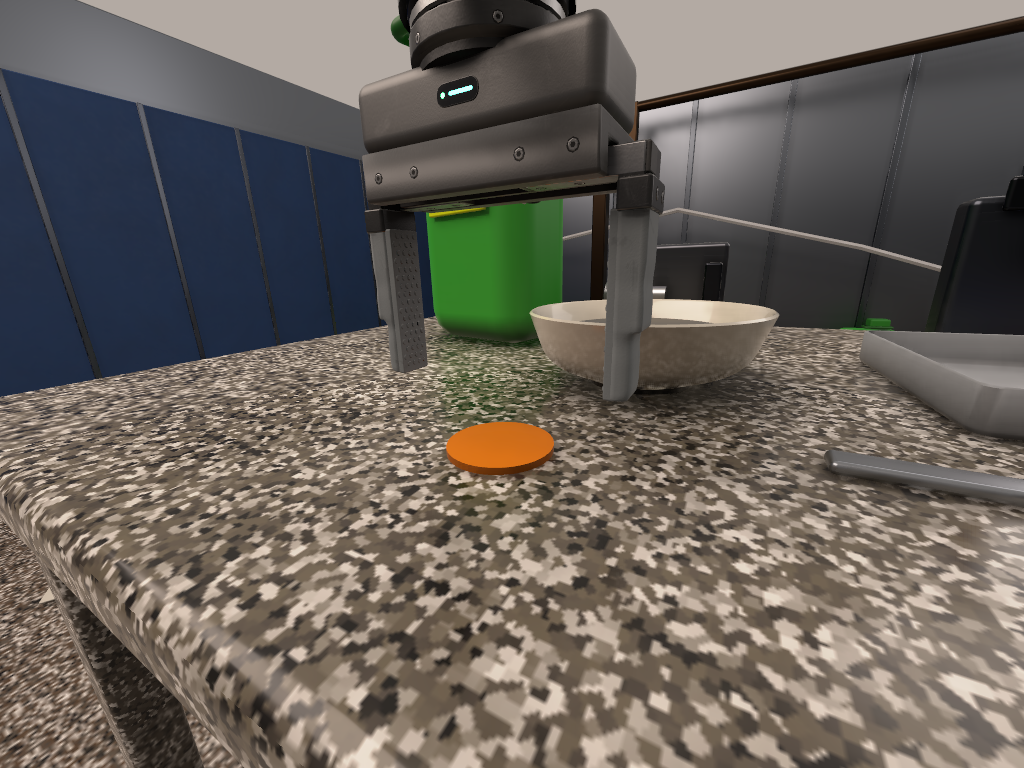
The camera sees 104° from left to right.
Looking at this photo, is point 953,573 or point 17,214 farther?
point 17,214

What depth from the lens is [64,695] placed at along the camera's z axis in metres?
0.900

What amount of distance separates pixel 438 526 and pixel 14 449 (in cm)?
28.5

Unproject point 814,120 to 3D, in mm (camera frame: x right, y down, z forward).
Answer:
(2083, -1814, 2760)

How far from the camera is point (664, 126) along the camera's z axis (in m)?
3.193

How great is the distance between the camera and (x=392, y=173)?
0.175m

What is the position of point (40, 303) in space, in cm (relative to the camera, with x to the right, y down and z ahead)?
(-230.0, -39.3, 195.5)

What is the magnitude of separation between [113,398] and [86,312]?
2609 mm

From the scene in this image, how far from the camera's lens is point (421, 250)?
13.782ft

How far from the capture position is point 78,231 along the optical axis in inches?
80.24

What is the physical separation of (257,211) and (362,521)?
10.973 ft

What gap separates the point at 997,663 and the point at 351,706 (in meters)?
0.160

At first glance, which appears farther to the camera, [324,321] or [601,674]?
[324,321]

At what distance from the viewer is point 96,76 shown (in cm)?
204.1

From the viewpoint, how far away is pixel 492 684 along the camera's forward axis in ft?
0.324

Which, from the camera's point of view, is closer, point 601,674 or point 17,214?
point 601,674

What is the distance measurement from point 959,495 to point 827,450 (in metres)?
0.046

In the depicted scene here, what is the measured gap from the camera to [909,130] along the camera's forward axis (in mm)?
2557

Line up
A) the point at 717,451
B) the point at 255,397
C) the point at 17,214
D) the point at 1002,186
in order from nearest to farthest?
the point at 717,451, the point at 255,397, the point at 17,214, the point at 1002,186

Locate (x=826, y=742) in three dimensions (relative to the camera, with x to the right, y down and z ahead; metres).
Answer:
(0.067, 0.076, 0.085)

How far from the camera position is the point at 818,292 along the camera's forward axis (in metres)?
2.993

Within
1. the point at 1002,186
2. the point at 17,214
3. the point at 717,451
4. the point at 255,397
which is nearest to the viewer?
the point at 717,451

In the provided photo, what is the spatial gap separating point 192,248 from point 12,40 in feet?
3.321
